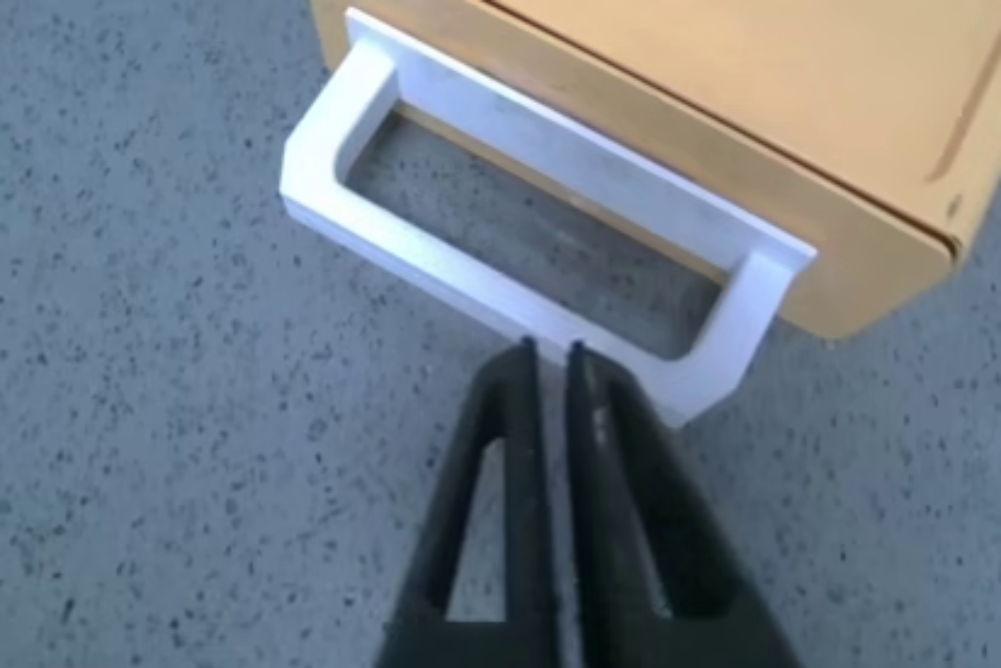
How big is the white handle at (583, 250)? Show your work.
True size ≈ 14.5 cm
Opposite edges: (314, 104), (756, 344)
Apparent size = √((756 − 314)² + (344 − 104)²) = 503 px
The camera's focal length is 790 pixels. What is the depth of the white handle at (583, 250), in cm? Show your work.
Depth = focal length × true size / apparent size = 790 × 14.5 / 503 = 22.8 cm
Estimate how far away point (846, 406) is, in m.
0.261
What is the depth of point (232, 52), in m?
0.283
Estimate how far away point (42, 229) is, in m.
0.264
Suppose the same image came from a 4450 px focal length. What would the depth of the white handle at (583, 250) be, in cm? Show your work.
Depth = focal length × true size / apparent size = 4450 × 14.5 / 503 = 128.3 cm
